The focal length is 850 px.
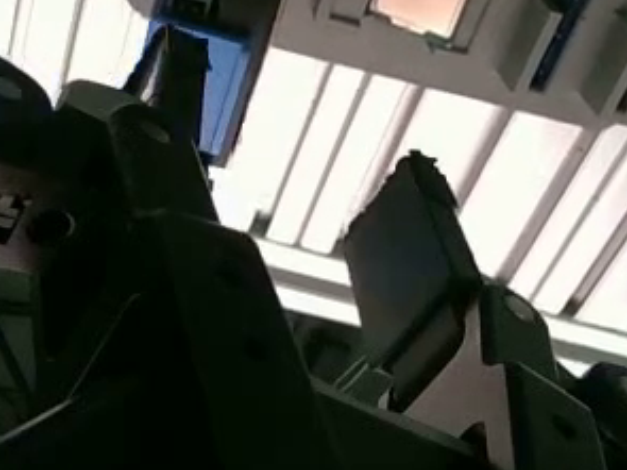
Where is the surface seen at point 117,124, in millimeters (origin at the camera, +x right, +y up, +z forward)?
(-26, 15, 110)

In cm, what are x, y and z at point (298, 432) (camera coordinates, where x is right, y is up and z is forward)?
(-0.1, -1.7, 7.5)

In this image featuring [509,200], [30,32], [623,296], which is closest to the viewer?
[30,32]

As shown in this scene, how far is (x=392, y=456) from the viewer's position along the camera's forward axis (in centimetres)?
9.0

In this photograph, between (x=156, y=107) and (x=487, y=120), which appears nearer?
(x=156, y=107)

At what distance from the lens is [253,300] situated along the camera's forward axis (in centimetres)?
8.7

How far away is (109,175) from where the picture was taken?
0.336ft

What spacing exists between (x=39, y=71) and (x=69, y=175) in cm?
25.8

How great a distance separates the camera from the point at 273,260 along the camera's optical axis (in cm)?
40.0

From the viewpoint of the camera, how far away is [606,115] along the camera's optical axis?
33.0 cm

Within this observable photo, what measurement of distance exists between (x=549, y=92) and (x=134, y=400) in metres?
0.300

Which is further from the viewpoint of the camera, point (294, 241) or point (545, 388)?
point (294, 241)

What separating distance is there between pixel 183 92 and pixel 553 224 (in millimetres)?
296

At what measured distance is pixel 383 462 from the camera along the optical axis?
8.9 centimetres

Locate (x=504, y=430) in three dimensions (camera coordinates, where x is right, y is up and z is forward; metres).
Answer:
(0.021, -0.021, 0.095)

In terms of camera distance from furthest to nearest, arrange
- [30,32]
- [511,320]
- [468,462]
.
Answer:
[30,32] > [511,320] > [468,462]

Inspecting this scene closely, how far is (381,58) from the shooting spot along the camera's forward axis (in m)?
0.334

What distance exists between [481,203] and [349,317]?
8.6cm

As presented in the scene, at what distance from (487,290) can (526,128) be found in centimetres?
25.7

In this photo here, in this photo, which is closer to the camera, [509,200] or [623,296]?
[509,200]

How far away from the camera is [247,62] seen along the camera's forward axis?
0.169 metres

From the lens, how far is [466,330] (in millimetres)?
121

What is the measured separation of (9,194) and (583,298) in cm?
37.1
